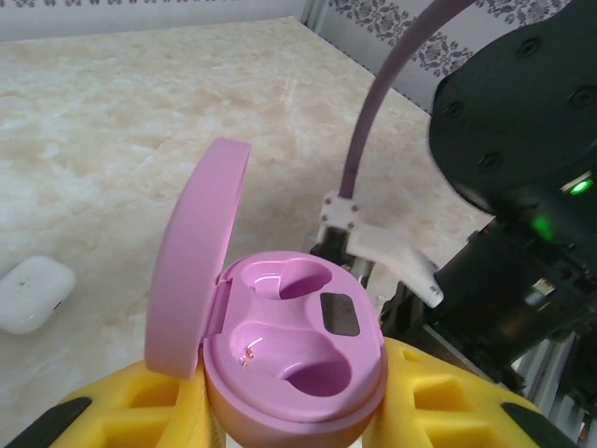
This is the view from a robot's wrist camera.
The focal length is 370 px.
Operator: Of the surface at x=437, y=56 and the surface at x=547, y=75, which one is farther from the camera?
Robot: The surface at x=437, y=56
Operator: Give me the range from the camera to the surface at x=595, y=237. No need to be exact. Don't use digits.
Robot: One hundred twenty-four millimetres
Operator: please estimate depth for the surface at x=530, y=225
No need to be exact. Don't use digits.
Robot: One hundred twenty-nine millimetres
Operator: Distance, the surface at x=547, y=75 to the surface at x=539, y=208? No need to be exact. Don't use digits.
Robot: Thirty-nine millimetres
Operator: Checking: how far is the surface at x=595, y=237 from the surface at x=437, y=56? No need to be exact. Don't use digits.
Robot: Seven hundred five millimetres
Operator: How far do you reckon the surface at x=324, y=268 is from the surface at x=414, y=217? No need to be exact. Don't use digits.
Robot: Four hundred seven millimetres
Operator: the surface at x=414, y=217 or the surface at x=324, y=268 nearer to camera
Robot: The surface at x=324, y=268
